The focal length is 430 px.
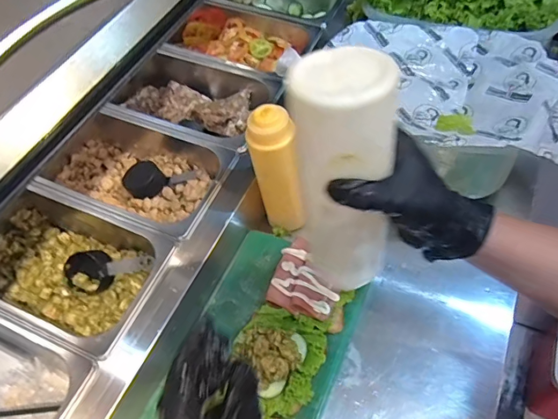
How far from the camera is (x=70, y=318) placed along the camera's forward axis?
582 millimetres

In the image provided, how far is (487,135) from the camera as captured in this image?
58.1 centimetres

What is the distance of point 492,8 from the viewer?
719 mm

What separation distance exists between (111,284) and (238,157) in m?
0.266

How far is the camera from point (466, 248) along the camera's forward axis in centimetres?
35.9

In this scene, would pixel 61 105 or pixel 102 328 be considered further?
pixel 61 105

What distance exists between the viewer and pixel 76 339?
1.710 feet

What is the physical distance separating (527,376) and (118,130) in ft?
4.253

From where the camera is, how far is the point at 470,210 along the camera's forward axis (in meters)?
0.359

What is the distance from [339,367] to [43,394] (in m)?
0.396

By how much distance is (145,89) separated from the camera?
82.8 cm

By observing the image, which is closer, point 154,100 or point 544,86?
point 544,86

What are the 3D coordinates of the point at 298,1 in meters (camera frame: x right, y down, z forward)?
(0.045, -0.490, 1.017)

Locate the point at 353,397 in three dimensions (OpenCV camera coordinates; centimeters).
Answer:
(9.5, 23.9, 54.8)

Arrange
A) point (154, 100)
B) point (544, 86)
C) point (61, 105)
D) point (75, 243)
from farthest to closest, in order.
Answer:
point (61, 105) > point (154, 100) > point (75, 243) > point (544, 86)

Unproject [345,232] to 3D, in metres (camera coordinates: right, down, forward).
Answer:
(0.058, 0.020, 0.378)

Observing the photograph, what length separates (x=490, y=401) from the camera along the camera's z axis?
0.518m

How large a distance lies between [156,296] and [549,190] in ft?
2.490

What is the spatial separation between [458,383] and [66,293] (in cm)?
53.5

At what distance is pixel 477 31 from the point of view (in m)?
0.696

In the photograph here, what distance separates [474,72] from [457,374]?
445 mm

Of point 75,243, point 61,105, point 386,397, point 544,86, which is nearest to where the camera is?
point 386,397

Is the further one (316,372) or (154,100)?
(154,100)
